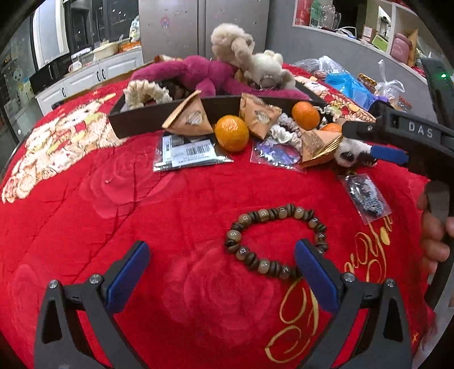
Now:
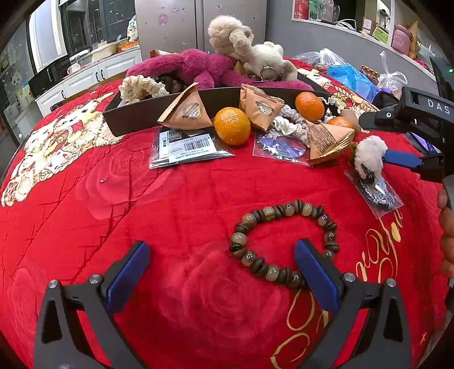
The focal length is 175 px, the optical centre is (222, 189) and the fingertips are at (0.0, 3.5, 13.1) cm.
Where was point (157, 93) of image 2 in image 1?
[161, 98]
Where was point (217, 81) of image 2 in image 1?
[218, 89]
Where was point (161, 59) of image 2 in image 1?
[165, 65]
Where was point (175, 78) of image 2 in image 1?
[178, 83]
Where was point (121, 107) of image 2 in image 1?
[126, 111]
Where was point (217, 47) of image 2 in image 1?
[219, 55]
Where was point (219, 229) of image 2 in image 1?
[218, 229]
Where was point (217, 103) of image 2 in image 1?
[218, 110]
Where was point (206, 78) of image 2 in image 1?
[208, 85]
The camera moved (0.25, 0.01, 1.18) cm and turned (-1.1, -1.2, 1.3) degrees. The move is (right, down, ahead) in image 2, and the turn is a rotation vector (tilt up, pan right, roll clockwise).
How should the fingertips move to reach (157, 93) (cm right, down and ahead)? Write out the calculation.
Same point in image 1: (161, 98)
Lens distortion: too large to triangulate
Depth ≈ 17.4 cm
Right of the camera ≈ -7.7 cm
Down from the camera ≈ -11.5 cm
From the fingertips = (right, down, depth) − fingertips = (-7.7, -11.5, 17.4) − (0.0, 3.5, 13.1) = (-7.7, -15.0, 4.3) cm
Between the fingers? no
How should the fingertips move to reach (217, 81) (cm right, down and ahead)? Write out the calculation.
Same point in image 1: (218, 89)
Lens distortion: too large to triangulate
Depth ≈ 21.9 cm
Right of the camera ≈ -0.8 cm
Down from the camera ≈ -15.7 cm
From the fingertips = (right, down, depth) − fingertips = (-0.8, -15.7, 21.9) − (0.0, 3.5, 13.1) = (-0.8, -19.2, 8.8) cm
Between the fingers? no
